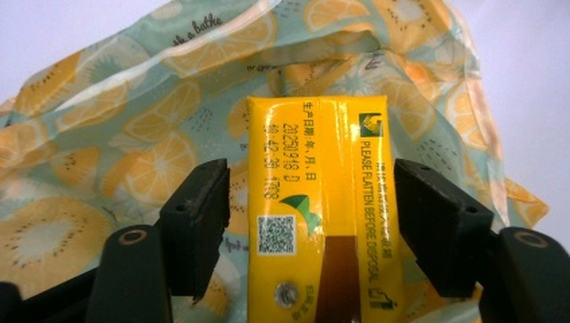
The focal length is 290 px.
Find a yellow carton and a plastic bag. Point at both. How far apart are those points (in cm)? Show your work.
Yellow carton: pixel (326, 264), depth ≈ 7.7 cm
Plastic bag: pixel (129, 113), depth ≈ 12.9 cm
Offset across the image ≈ 9.3 cm
Depth offset = 12.9 − 7.7 = 5.2 cm
Total distance = √(offset across the image² + depth offset²) = √(9.3² + 5.2²) = 10.7 cm
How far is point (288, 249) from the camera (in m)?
0.08
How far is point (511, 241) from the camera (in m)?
0.06
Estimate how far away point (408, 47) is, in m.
0.16
